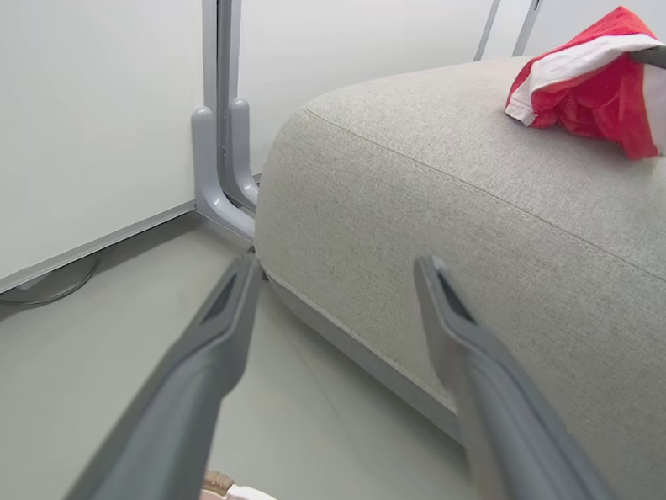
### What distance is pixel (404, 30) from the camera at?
The distance between the lens and pixel (404, 30) is 98.5 centimeters.

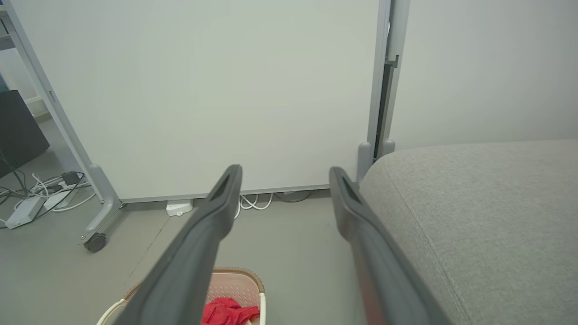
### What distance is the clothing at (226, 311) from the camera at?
The distance between the lens and the clothing at (226, 311) is 42.6 centimeters.

